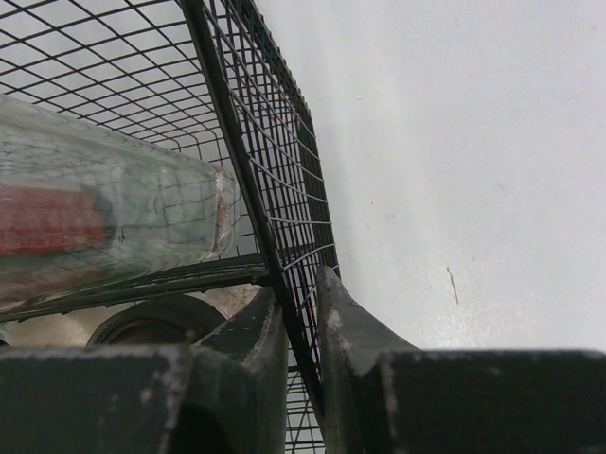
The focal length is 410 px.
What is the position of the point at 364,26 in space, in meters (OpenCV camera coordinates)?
(0.043, -0.141, 0.285)

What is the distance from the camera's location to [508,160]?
0.271m

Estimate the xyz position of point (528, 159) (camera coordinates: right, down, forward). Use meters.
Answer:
(0.151, -0.045, 0.270)

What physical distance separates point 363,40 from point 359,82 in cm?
3.0

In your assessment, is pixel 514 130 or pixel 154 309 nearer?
pixel 154 309

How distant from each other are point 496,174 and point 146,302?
23.2 centimetres

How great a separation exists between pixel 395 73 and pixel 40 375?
0.288m

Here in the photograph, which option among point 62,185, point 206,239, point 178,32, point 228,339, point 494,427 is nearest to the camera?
point 494,427

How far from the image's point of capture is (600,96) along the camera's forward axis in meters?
0.263

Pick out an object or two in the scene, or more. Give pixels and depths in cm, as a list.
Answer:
- rack [232, 124]: 9.5 cm

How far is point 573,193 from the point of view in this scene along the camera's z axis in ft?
0.872

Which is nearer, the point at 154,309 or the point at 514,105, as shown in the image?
the point at 154,309

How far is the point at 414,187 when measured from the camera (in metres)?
0.280

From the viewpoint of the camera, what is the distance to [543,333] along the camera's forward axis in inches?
10.61

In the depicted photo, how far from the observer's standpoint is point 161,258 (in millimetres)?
187

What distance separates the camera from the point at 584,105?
0.867 ft

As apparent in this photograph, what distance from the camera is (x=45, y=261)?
13.6 cm

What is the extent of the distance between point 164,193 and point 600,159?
271 mm
